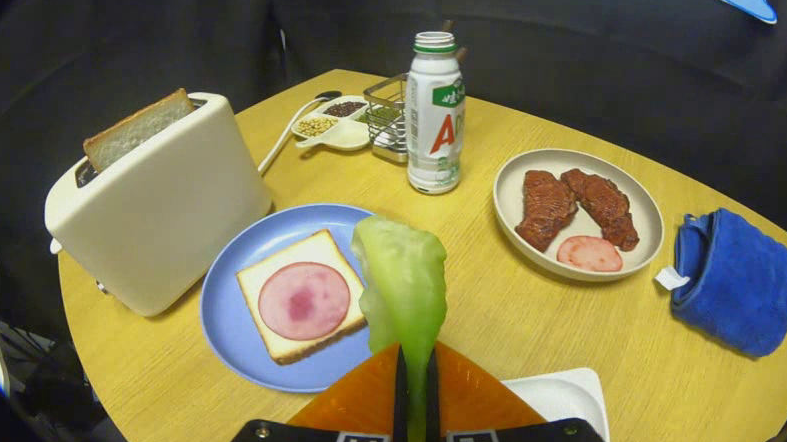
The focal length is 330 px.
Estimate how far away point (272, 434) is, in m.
0.062
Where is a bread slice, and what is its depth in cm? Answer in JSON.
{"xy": [285, 344], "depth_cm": 22.3}
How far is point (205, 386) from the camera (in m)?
0.200
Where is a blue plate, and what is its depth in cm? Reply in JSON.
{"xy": [241, 345], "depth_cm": 22.9}
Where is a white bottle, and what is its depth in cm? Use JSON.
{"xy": [434, 113], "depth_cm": 30.4}
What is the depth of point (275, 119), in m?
0.554
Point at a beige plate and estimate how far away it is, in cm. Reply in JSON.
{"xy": [510, 191], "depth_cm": 37.8}
